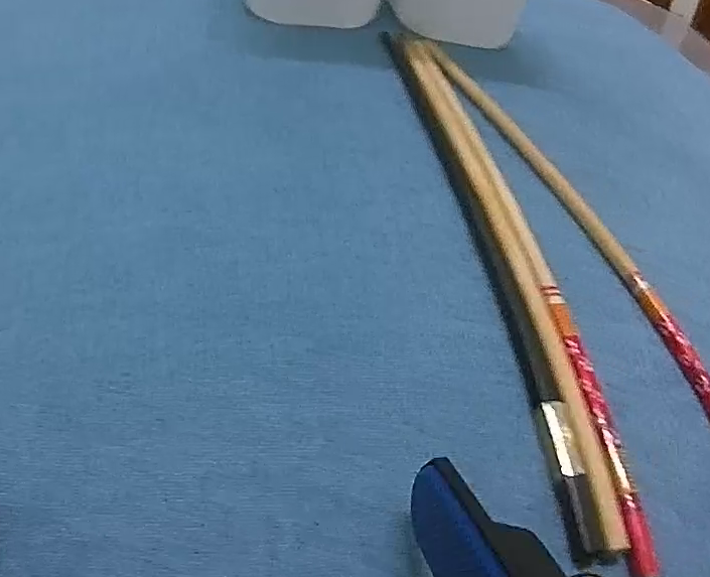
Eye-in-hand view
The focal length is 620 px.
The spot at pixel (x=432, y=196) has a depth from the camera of 7.9 in.
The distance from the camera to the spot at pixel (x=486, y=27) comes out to 11.3 in.
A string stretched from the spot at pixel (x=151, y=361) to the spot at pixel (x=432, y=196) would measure 4.2 in.
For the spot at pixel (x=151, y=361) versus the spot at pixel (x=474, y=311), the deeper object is the spot at pixel (x=474, y=311).
